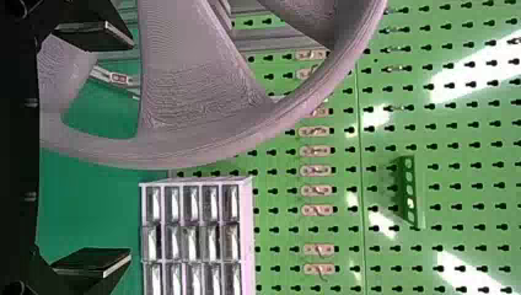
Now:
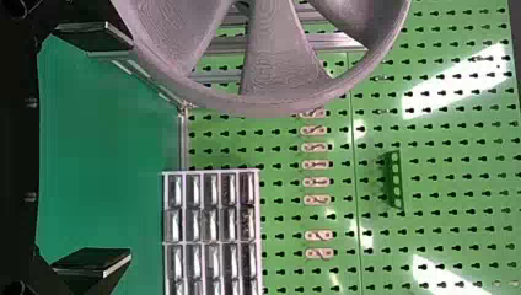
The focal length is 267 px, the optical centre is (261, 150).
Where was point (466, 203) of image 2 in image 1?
[496, 218]
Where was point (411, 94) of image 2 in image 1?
[431, 86]
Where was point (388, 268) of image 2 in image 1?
[399, 289]
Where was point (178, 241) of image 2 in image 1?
[157, 259]
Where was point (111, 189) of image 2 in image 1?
[58, 217]
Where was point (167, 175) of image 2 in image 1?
[145, 186]
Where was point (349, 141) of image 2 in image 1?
[355, 144]
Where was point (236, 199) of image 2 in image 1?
[219, 215]
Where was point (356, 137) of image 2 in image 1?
[364, 138]
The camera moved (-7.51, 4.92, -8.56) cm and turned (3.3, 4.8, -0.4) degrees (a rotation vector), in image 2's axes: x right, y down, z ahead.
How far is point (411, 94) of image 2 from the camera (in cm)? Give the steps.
Same point in image 1: (431, 86)
Lens distortion: small
Without the rotation = (431, 86) rotated by (-3.3, -4.8, 0.4) degrees = (400, 106)
Parallax in y = 106 - 94 = 12 px
Pixels from centre = 106 - 150 = -44 px
Depth = (focal length * move down - pixels from centre * move ahead) / parallax = (267 * 4.92 - (-44) * (-8.56)) / 12 = (1313.64 - 376.64) / 12 = 937 / 12 = 78.1 cm
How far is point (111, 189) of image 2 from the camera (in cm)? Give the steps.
Same point in image 1: (58, 217)
Lens distortion: small
Without the rotation = (58, 217) rotated by (-3.3, -4.8, 0.4) degrees = (16, 238)
Parallax in x = 16 - 111 = -95 px
Pixels from centre = 16 - 261 = -245 px
Depth = (focal length * move right - pixels from centre * move ahead) / parallax = (267 * (-7.51) - (-245) * (-8.56)) / (-95) = (-2005.17 - 2097.2) / (-95) = -4102.37 / (-95) = 43.2 cm
